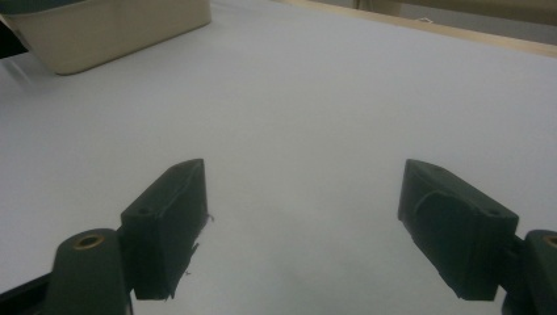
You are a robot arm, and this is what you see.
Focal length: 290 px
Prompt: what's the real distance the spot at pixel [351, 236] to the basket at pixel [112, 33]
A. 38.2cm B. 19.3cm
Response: A

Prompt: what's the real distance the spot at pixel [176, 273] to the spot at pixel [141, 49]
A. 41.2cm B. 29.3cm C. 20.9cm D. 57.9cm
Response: A

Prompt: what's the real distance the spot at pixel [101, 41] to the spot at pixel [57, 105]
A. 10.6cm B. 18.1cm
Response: A

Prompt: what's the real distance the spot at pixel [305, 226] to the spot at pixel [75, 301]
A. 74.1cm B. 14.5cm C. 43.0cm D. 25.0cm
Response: B

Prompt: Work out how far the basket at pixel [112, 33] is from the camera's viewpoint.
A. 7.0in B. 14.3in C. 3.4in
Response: B

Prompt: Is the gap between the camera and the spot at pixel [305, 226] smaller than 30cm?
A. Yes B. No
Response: A

